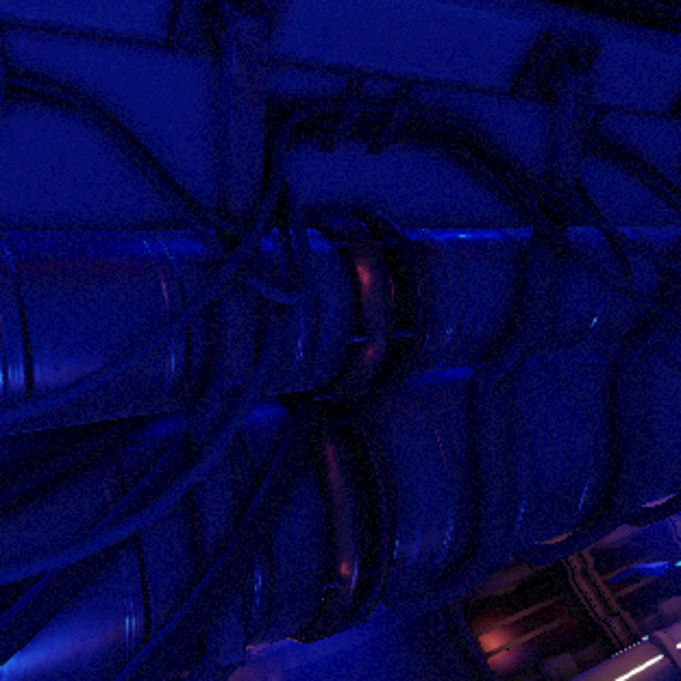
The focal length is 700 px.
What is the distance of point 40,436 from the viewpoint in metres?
3.38

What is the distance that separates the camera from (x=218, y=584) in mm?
3071

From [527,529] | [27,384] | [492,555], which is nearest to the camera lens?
[27,384]

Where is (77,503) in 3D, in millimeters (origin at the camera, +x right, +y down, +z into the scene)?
(-1255, 782, 3170)

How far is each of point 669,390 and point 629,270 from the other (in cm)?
265

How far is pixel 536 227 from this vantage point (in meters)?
3.91

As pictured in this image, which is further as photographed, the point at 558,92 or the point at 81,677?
the point at 558,92

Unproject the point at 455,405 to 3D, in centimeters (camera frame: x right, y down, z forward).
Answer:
(77, 46, 475)

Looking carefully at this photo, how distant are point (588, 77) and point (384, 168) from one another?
113cm

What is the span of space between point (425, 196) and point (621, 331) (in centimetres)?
177

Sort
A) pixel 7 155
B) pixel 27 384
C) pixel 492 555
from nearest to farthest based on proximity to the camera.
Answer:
pixel 27 384
pixel 7 155
pixel 492 555

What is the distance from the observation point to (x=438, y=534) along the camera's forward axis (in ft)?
14.5

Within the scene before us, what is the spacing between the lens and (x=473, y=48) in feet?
11.9

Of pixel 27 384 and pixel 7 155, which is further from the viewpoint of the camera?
pixel 7 155

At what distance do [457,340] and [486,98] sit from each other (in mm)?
1334

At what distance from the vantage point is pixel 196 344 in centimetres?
302

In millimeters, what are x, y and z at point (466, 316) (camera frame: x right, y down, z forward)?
(694, -114, 3987)

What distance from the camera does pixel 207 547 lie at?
10.8 feet

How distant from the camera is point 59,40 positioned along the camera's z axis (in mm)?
2691

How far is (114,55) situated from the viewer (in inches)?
112

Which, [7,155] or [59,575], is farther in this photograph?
[7,155]

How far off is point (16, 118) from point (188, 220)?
3.08 feet

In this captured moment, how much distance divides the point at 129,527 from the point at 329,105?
2367 millimetres
